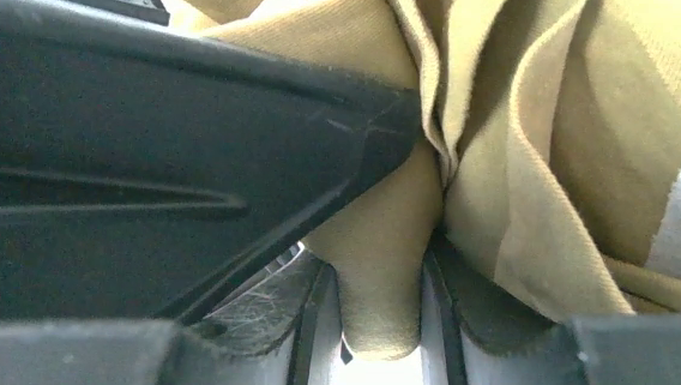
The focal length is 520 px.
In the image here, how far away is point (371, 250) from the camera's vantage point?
0.11 m

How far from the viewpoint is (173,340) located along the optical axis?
39 millimetres

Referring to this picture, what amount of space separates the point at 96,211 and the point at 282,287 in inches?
1.43

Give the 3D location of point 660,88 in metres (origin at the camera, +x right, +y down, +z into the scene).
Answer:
(0.042, -0.014, 0.064)

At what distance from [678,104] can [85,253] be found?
0.271 ft

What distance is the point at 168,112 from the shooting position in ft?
0.23

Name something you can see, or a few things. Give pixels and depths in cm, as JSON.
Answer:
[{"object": "underwear", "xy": [556, 110], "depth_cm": 7.9}]

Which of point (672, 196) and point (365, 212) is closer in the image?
point (672, 196)

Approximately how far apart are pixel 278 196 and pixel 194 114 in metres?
0.02

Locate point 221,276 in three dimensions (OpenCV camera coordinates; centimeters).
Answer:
(-1.9, 1.3, 8.7)

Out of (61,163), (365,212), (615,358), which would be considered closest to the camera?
(615,358)

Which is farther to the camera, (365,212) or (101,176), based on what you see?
(365,212)

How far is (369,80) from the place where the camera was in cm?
8.3

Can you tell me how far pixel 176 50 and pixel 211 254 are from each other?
0.03 meters

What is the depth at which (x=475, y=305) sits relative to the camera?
0.278 ft

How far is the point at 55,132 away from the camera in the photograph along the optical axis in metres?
0.07

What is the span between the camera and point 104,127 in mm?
68

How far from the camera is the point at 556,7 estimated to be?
0.225 feet
